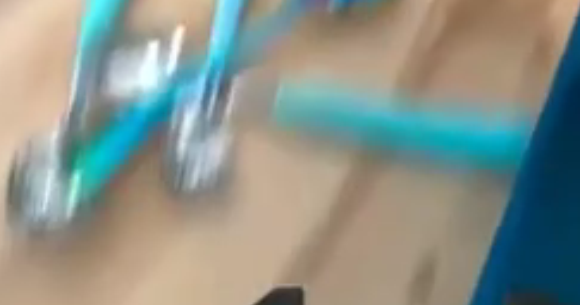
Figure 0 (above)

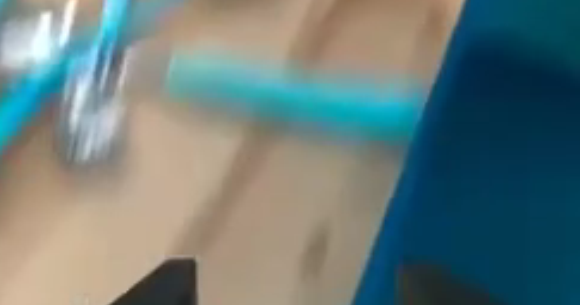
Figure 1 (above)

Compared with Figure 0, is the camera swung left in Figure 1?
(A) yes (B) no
(B) no
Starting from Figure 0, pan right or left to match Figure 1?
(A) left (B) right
(B) right
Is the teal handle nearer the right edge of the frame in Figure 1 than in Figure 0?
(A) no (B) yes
(A) no
